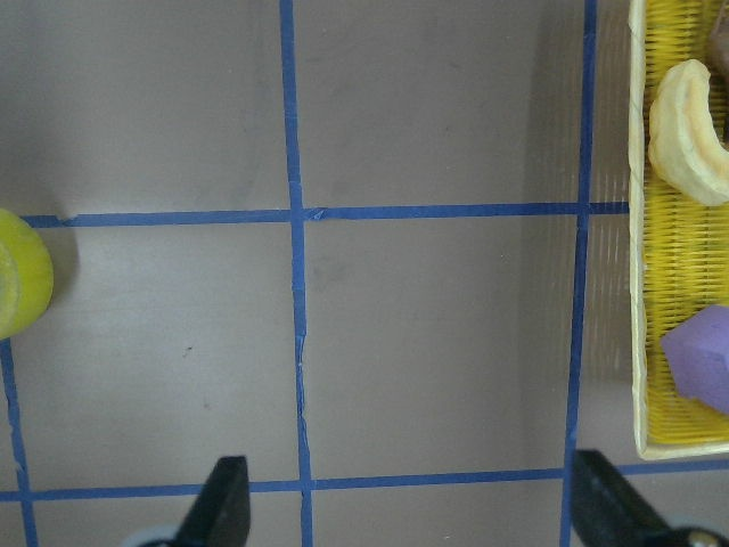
* **estimated depth of pixel (570, 164):** 17.1 inches
* **camera range to pixel (29, 157):** 16.3 inches
* **pixel (497, 172) range from camera:** 17.0 inches
* **viewer distance to pixel (484, 445):** 18.6 inches
* **pixel (170, 226) distance from viewpoint:** 16.8 inches
* **straight-line distance pixel (529, 417) to pixel (570, 164):** 8.7 inches
* **Euclidean pixel (343, 400)–pixel (484, 445):** 5.3 inches
* **range pixel (170, 226) to pixel (497, 172):** 10.6 inches
